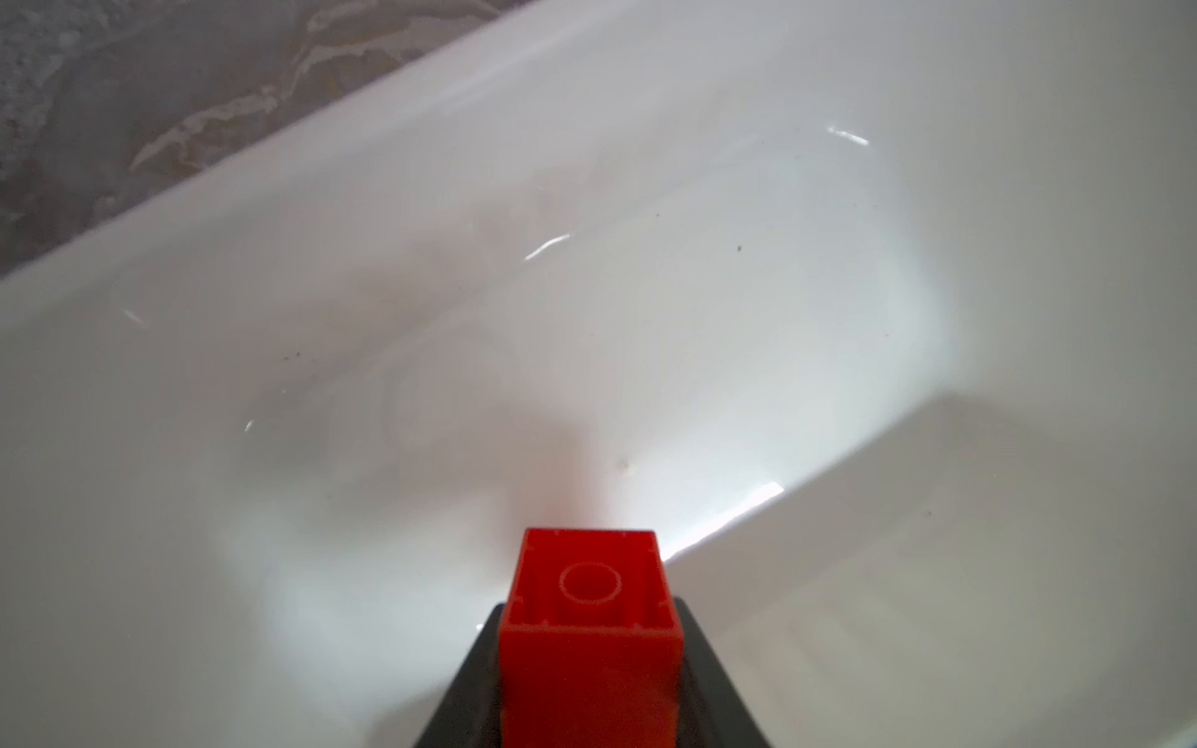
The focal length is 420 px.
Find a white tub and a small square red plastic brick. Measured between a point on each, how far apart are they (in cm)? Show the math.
White tub: pixel (679, 260), depth ≈ 11.9 cm
Small square red plastic brick: pixel (575, 681), depth ≈ 7.1 cm
Difference in the image plane ≈ 8.4 cm
Depth difference = 11.9 − 7.1 = 4.8 cm
Distance = √(difference in the image plane² + depth difference²) = √(8.4² + 4.8²) = 9.7 cm
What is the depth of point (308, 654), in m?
0.119
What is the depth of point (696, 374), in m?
0.126
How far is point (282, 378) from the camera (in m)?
0.111
